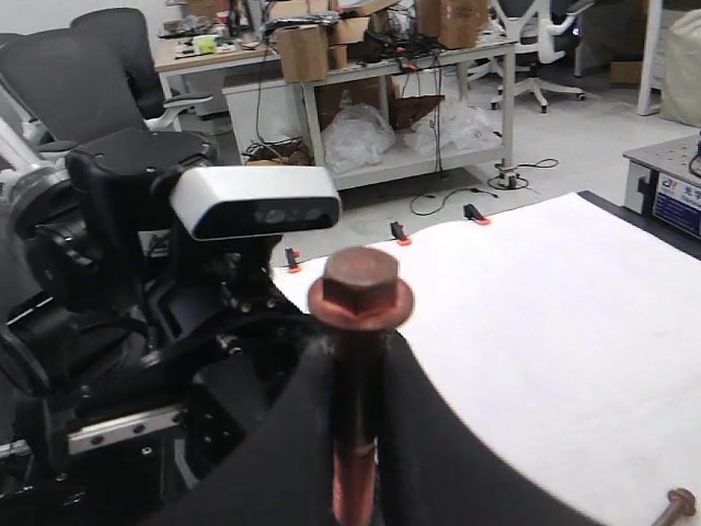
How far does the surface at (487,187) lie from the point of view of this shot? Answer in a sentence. The depth is 2.58 m.
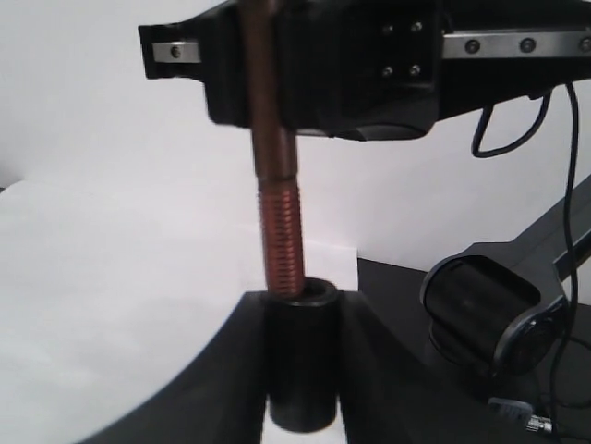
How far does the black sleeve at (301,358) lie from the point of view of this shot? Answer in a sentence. The depth is 0.10 m.
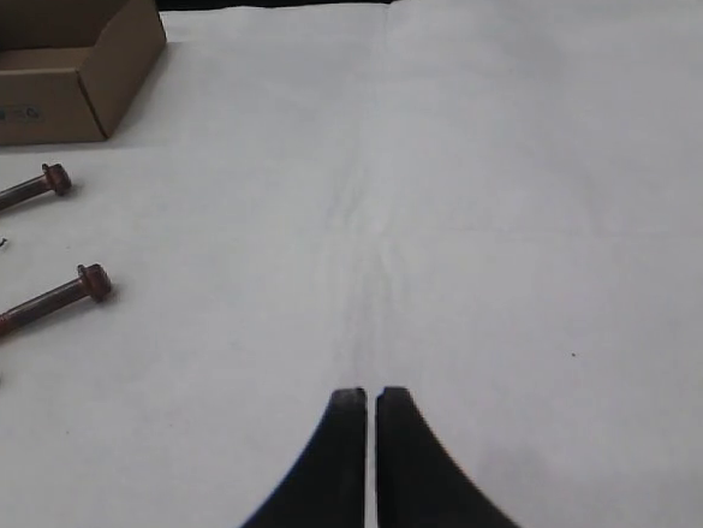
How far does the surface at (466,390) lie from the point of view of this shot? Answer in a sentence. The depth is 0.24 m.
